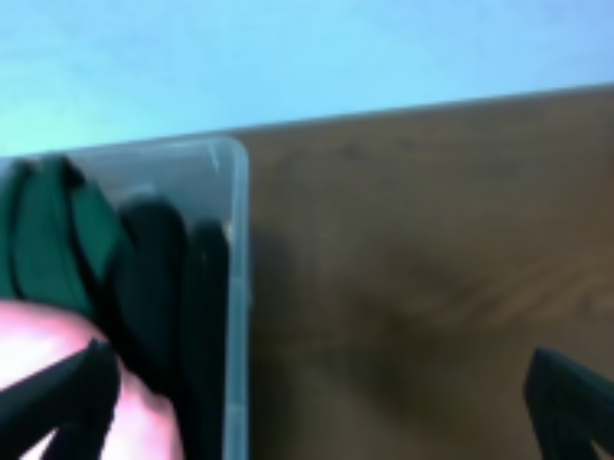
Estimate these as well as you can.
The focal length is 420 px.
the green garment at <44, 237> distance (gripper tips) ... 25 cm
